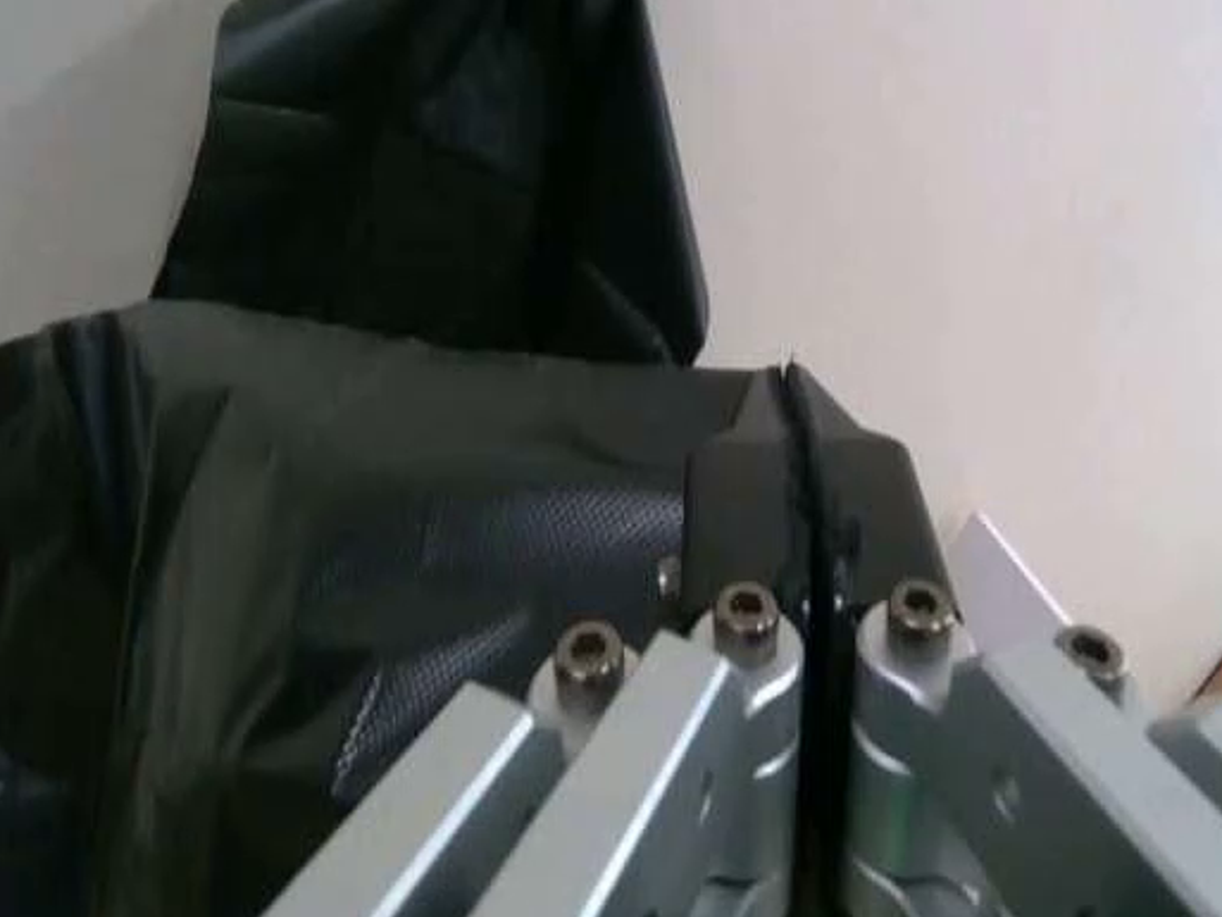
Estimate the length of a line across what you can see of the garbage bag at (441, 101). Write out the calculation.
Actual span ≈ 21.2 cm
Edge pixels: (210, 101), (663, 101)
Apparent span = 663 − 210 = 453 px
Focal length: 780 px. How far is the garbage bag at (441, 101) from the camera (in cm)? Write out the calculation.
Distance from the camera = focal length × actual span / apparent span = 780 × 21.2 / 453 = 36.5 cm
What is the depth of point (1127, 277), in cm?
79.1
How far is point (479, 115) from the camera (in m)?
0.398
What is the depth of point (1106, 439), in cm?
90.7
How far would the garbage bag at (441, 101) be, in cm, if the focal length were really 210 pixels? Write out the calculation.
Distance from the camera = focal length × actual span / apparent span = 210 × 21.2 / 453 = 9.8 cm
